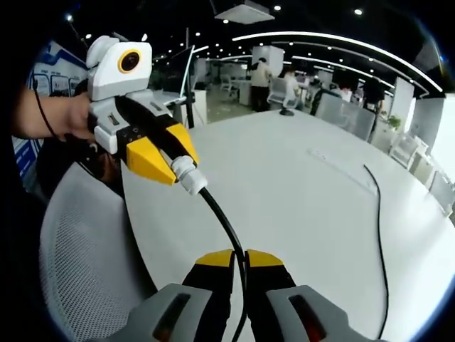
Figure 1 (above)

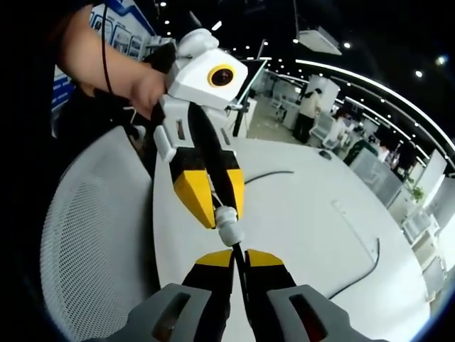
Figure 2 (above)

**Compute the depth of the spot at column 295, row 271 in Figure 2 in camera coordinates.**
251 mm

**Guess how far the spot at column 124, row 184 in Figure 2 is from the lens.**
254 mm

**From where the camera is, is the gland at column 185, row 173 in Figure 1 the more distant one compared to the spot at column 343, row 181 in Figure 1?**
no

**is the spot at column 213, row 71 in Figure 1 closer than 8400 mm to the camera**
yes

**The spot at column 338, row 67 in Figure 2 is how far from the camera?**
2811 mm

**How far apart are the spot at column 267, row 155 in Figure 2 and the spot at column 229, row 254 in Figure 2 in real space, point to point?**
562 mm

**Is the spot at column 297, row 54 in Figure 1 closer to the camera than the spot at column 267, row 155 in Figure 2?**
no

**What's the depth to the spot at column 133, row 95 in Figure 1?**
128 mm

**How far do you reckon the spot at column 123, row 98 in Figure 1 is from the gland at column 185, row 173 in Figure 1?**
127 mm

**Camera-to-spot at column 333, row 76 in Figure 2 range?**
3481 mm

